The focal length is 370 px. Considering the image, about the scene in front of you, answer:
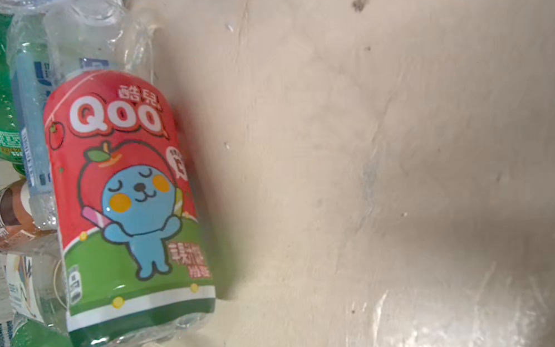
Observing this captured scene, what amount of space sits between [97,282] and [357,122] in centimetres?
12.2

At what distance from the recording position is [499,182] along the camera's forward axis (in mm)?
101

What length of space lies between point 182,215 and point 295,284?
0.064 metres

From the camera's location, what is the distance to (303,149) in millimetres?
161

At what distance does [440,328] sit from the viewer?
11.7 centimetres

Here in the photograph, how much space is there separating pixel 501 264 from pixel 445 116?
0.150 feet

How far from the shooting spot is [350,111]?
0.141 meters

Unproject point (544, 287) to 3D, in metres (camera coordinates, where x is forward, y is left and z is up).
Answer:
(0.093, -0.075, -0.030)

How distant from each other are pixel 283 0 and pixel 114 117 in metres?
0.094

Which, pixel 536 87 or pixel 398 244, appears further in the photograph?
pixel 398 244

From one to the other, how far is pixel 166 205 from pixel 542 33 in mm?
160

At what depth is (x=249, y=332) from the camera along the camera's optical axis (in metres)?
0.200

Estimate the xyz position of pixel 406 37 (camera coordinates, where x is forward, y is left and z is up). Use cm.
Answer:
(12.3, -4.3, 4.2)

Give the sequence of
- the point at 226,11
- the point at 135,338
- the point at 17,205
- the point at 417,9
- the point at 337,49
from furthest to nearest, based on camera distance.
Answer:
the point at 17,205
the point at 226,11
the point at 135,338
the point at 337,49
the point at 417,9

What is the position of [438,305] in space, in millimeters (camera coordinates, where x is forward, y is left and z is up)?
(117, -54, -42)

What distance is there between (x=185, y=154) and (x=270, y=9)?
0.324 feet

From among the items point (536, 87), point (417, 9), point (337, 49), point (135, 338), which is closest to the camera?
point (536, 87)

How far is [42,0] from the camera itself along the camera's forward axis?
21.4cm

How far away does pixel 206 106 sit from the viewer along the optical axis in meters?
0.215

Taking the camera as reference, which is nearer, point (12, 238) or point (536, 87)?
point (536, 87)

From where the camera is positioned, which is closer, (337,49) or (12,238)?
(337,49)

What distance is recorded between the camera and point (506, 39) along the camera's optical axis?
0.326 feet

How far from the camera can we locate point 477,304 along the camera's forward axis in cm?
10.7
